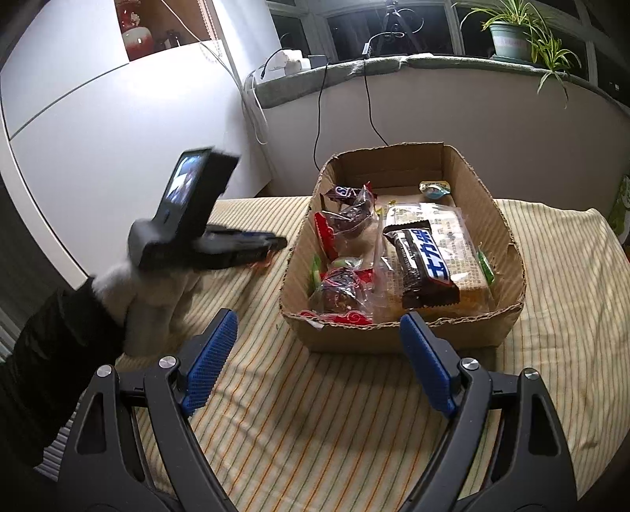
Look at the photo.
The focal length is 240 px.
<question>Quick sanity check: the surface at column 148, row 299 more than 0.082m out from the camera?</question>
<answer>yes</answer>
